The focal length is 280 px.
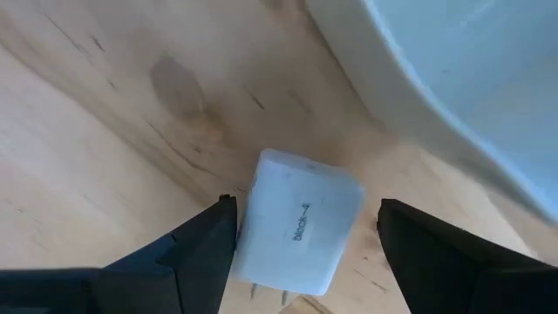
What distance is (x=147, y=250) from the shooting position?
0.065 meters

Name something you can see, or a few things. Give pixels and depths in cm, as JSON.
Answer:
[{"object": "white charger block", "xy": [297, 221], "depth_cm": 9.9}]

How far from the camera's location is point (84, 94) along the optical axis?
0.105 meters

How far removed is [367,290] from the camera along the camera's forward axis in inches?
5.27

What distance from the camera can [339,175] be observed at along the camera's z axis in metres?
0.100

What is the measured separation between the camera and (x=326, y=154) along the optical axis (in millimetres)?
118

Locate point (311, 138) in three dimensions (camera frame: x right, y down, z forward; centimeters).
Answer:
(1.1, -0.8, 11.6)

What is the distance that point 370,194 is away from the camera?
0.124 meters

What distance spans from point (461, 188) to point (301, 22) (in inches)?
3.94

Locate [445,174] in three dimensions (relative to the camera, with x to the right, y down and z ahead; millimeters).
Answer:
(72, 7, 125)

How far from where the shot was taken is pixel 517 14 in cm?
11.1

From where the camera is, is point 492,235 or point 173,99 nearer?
point 173,99

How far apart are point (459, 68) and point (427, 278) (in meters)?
0.086

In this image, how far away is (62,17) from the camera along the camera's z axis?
0.325 feet

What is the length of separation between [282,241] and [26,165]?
104mm

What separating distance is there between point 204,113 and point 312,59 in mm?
47

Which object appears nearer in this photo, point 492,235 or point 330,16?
point 330,16
